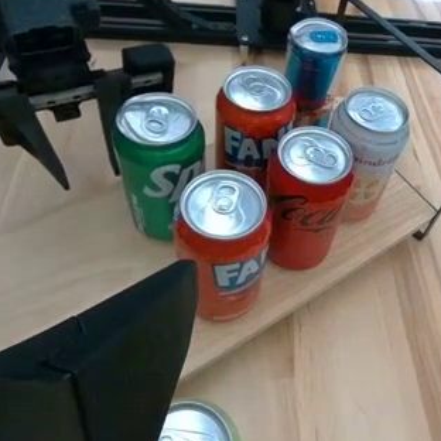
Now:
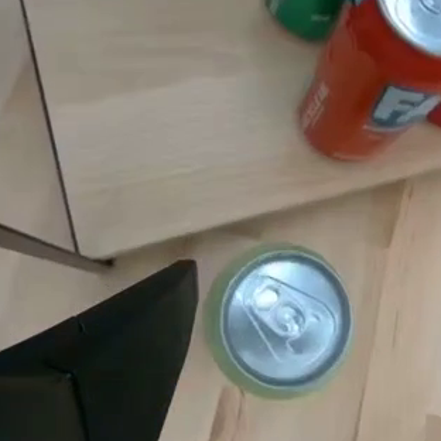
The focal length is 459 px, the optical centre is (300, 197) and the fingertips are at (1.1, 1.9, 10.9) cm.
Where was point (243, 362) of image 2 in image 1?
out of view
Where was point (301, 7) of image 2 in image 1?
[159, 223]
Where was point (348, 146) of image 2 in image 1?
[219, 310]
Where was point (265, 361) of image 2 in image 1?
out of view
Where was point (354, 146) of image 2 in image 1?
[225, 308]
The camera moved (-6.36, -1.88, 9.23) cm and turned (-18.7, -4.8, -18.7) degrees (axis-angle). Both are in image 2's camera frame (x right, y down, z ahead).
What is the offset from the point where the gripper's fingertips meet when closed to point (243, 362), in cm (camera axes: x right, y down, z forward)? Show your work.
Match in image 1: out of view, so can't triangulate
Depth ~ 17.4 cm
Right of the camera = (x - centre x) * depth / focal length = (243 - 300) * 17.4 / 459 = -2.2 cm
Down from the camera = (y - centre y) * depth / focal length = (362 - 197) * 17.4 / 459 = 6.3 cm
Offset = (right, down, depth) - fingertips = (-2.2, 6.3, 17.4) - (1.1, 1.9, 10.9) = (-3.3, 4.4, 6.5) cm
Between the fingers? no
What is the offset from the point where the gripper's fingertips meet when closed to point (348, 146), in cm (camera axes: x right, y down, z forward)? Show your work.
Match in image 1: (219, 310)
Lens distortion: small
Corrected for the turn = (219, 310) rotated by (18.7, 4.8, 18.7) degrees = (252, 135)
Disparity in x = 252 - 348 = -96 px
Pixels from centre = 252 - 300 = -48 px
Depth = (focal length * move right - pixels from centre * move ahead) / disparity = (459 * (-6.36) - (-48) * 9.23) / (-96) = (-2919.24 - (-443.04)) / (-96) = -2476.2 / (-96) = 25.8 cm
Right of the camera = (x - centre x) * depth / focal length = (348 - 300) * 25.8 / 459 = 2.7 cm
Down from the camera = (y - centre y) * depth / focal length = (146 - 197) * 25.8 / 459 = -2.9 cm
Offset = (right, down, depth) - fingertips = (2.7, -2.9, 25.8) - (1.1, 1.9, 10.9) = (1.6, -4.8, 14.9) cm
Between the fingers? no
